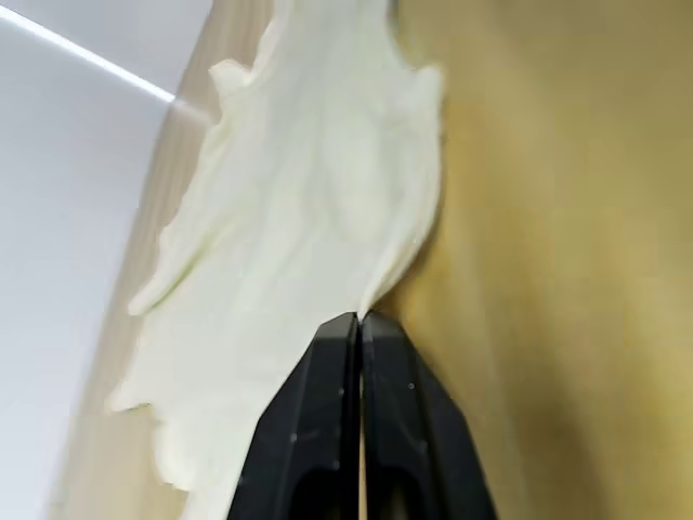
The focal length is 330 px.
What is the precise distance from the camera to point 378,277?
3.90 inches

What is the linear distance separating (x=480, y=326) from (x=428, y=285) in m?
0.02

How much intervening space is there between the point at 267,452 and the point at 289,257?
10.8cm

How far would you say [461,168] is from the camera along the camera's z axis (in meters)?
0.11

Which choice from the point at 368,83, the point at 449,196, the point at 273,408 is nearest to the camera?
the point at 273,408

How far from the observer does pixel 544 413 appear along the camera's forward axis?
7.4 cm

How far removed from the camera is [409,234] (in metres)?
0.10

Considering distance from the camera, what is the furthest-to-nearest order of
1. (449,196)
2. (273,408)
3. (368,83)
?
(368,83) > (449,196) > (273,408)

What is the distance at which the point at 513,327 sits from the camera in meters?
0.08

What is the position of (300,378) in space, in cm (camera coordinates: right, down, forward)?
(-1.0, 2.0, 6.8)

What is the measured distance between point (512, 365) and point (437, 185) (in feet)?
0.18

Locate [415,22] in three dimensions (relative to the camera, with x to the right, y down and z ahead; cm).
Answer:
(2.9, -11.5, 14.6)

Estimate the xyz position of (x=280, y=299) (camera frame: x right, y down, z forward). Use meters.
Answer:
(-0.033, 0.009, 0.153)

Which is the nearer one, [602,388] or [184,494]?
[602,388]

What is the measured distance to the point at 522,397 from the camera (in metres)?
0.08

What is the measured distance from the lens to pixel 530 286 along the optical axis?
0.270ft

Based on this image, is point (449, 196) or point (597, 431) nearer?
point (597, 431)

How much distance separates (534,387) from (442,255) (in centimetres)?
4.4

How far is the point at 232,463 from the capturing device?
15.2 cm

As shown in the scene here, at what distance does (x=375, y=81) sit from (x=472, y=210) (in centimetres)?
8.1

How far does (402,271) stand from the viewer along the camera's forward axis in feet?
0.32

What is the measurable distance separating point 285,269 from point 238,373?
0.06 m

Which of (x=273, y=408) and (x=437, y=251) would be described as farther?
(x=437, y=251)
